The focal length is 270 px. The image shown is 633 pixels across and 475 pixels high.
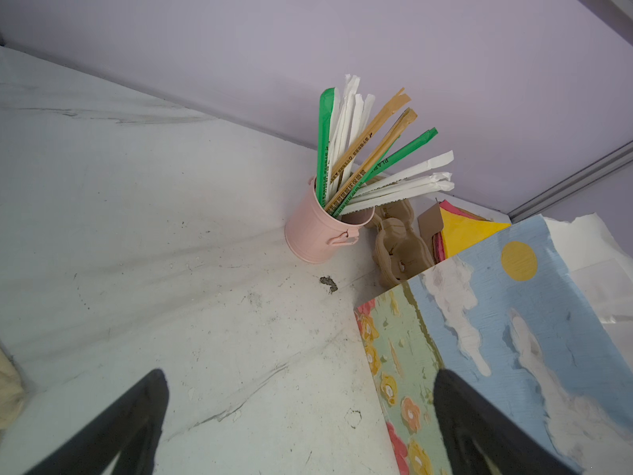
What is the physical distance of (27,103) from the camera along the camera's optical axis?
347 millimetres

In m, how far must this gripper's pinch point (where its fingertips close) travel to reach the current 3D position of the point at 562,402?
0.22

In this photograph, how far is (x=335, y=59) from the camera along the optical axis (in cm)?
44.1

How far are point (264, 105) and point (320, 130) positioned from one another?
28.2 centimetres

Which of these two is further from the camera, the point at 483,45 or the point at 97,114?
the point at 483,45

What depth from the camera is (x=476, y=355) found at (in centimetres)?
25.3

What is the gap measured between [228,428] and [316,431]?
0.10 m

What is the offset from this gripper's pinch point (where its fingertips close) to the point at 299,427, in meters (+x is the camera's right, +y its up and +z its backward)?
(-0.015, -0.160, -0.223)

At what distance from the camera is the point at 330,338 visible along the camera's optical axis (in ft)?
1.26

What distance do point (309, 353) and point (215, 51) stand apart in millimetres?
458

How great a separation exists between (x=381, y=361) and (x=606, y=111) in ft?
2.10

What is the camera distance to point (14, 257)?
271mm

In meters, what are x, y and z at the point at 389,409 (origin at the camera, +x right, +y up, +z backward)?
(0.096, -0.212, -0.361)

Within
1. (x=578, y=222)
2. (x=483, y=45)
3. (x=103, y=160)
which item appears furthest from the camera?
(x=483, y=45)

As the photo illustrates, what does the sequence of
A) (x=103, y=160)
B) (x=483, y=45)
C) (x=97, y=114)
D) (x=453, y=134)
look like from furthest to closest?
(x=453, y=134) → (x=483, y=45) → (x=97, y=114) → (x=103, y=160)

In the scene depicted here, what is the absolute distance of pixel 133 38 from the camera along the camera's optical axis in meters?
0.40

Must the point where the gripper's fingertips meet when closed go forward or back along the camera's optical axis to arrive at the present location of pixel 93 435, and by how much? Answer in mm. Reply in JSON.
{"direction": "back", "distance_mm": 30}

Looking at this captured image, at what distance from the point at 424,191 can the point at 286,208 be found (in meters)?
0.22

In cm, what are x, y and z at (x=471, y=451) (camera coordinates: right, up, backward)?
(4.6, -6.0, -8.3)

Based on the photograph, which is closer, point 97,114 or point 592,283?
point 592,283

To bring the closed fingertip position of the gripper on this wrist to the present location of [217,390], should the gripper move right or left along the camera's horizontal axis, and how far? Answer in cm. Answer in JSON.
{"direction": "left", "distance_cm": 10.7}

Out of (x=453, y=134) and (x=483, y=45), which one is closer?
(x=483, y=45)

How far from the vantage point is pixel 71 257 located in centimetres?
29.3

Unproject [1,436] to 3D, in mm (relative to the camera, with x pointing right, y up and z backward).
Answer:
(-268, -159, -216)

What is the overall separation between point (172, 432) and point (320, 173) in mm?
300

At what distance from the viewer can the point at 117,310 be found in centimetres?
29.0

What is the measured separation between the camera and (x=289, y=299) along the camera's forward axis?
383mm
